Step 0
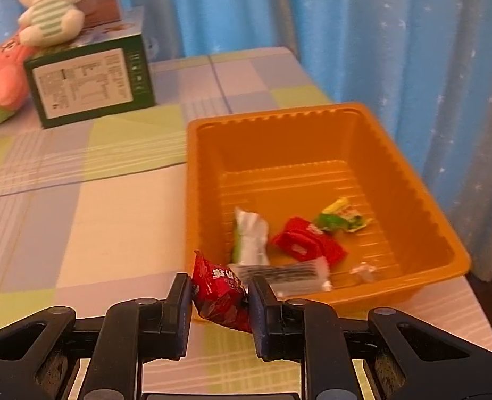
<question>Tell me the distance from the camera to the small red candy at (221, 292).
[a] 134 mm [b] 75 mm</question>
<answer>a</answer>
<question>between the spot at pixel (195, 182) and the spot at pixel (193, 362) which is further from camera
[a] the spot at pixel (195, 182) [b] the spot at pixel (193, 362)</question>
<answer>a</answer>
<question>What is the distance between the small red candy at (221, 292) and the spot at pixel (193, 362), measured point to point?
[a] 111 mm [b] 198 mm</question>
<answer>b</answer>
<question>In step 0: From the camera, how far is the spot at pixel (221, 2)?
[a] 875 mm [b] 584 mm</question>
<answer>a</answer>
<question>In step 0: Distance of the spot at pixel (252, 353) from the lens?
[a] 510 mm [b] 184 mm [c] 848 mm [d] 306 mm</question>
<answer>d</answer>
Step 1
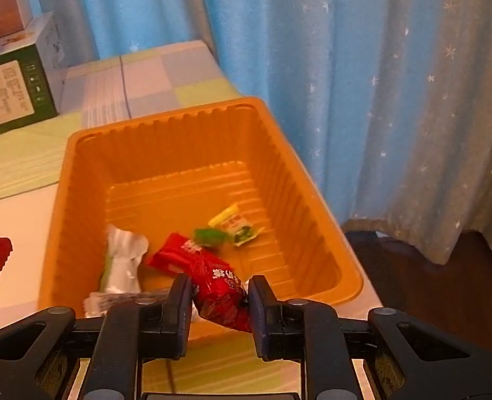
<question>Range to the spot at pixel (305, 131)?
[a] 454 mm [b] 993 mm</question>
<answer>b</answer>
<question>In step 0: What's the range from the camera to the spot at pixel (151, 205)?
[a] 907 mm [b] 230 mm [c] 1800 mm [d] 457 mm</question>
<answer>d</answer>
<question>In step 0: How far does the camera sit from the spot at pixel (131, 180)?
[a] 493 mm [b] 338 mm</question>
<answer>a</answer>
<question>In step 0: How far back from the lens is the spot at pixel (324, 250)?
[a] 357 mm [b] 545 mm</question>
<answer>a</answer>
